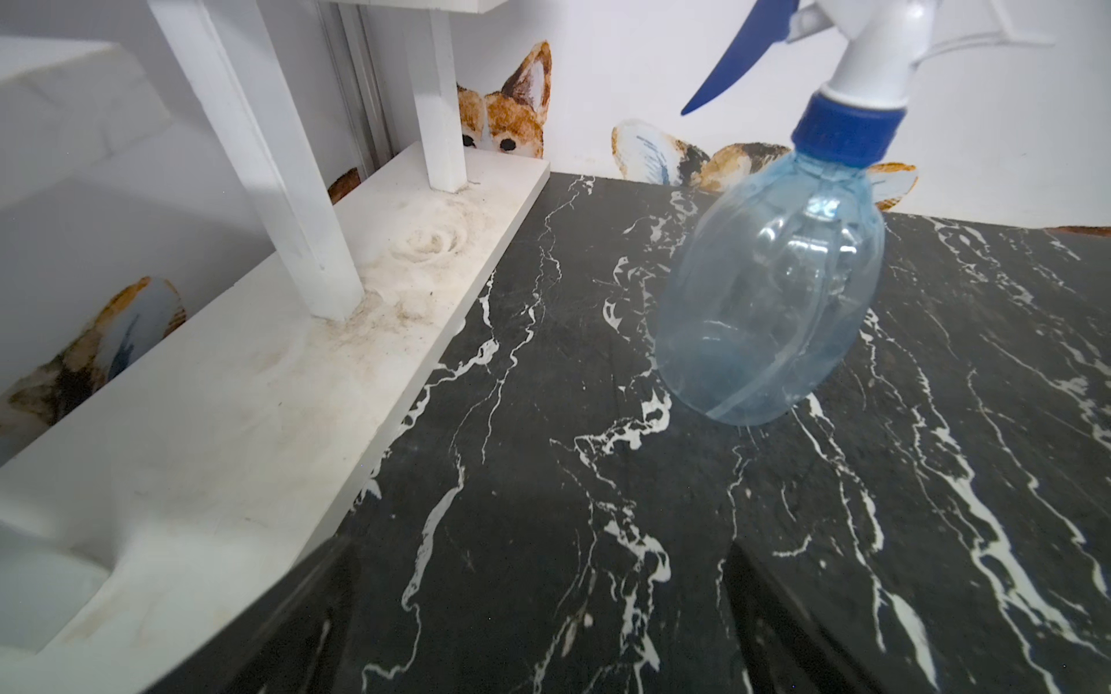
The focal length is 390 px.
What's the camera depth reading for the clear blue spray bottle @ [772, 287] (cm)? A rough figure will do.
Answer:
15 cm
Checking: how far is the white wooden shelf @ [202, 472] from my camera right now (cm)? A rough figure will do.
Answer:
17 cm
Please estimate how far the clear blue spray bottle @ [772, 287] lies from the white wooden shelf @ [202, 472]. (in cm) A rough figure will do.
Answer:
26 cm
